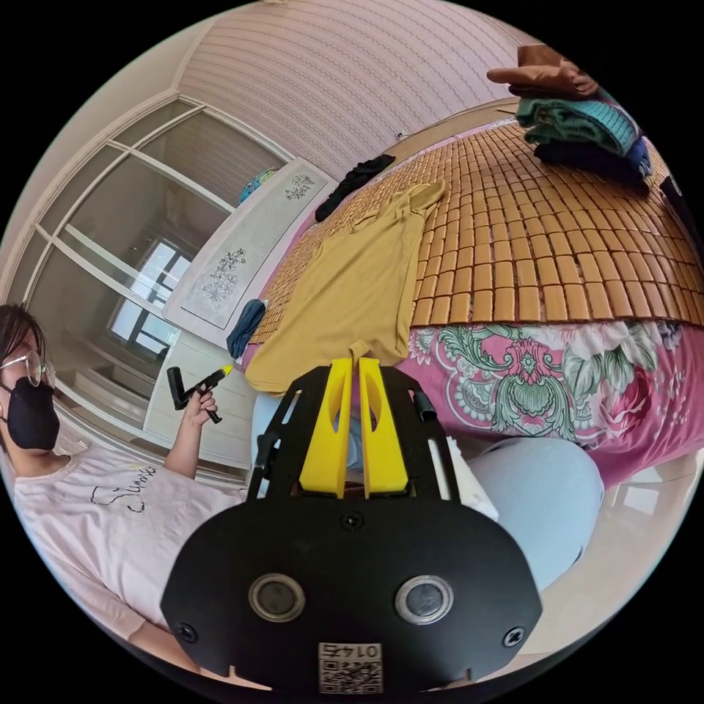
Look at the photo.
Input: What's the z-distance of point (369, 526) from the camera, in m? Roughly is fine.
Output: 0.04 metres
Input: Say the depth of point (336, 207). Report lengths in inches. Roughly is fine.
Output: 40 inches
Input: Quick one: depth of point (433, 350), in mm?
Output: 211 millimetres
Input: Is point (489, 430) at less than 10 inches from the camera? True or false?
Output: True
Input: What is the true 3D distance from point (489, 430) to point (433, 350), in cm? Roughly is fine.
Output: 10 centimetres
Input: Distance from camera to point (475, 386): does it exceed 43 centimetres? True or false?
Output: False
